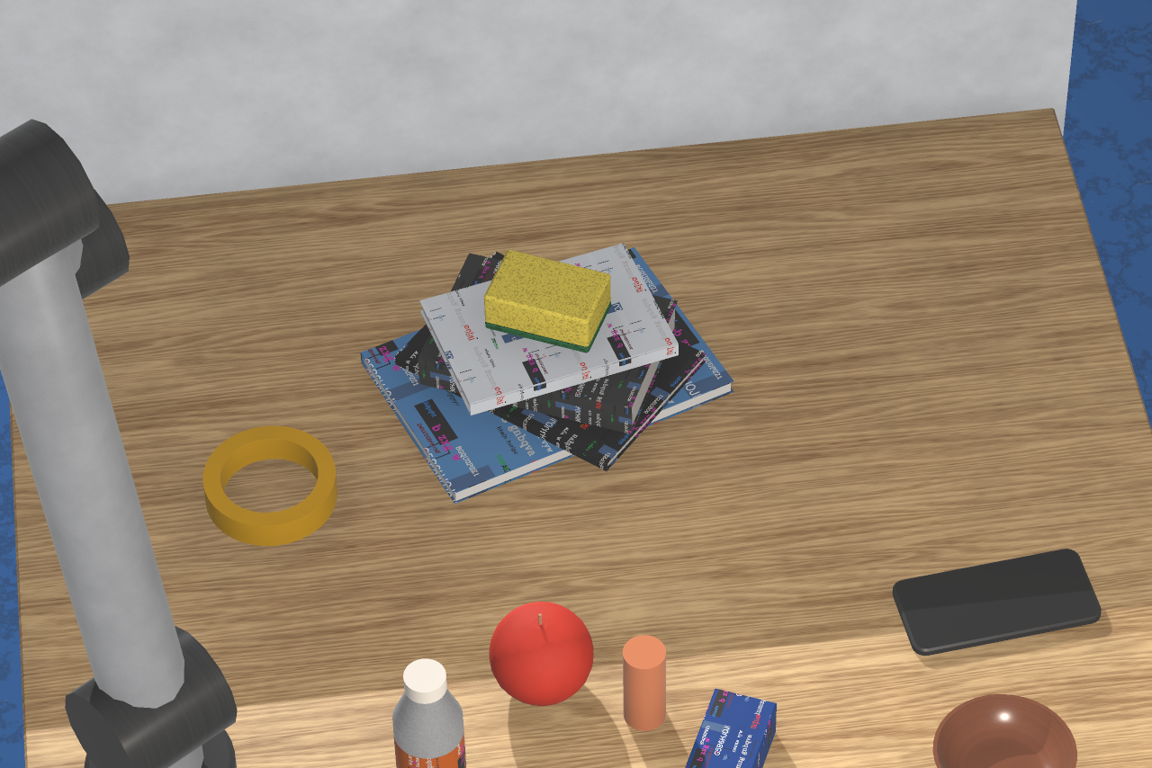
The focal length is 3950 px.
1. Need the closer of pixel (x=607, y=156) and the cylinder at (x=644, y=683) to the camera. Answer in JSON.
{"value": "cylinder at (x=644, y=683)"}
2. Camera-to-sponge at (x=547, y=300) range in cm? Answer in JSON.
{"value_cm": 307}
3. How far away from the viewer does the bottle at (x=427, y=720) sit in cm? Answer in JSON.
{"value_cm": 277}
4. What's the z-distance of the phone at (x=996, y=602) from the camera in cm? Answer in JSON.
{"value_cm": 298}
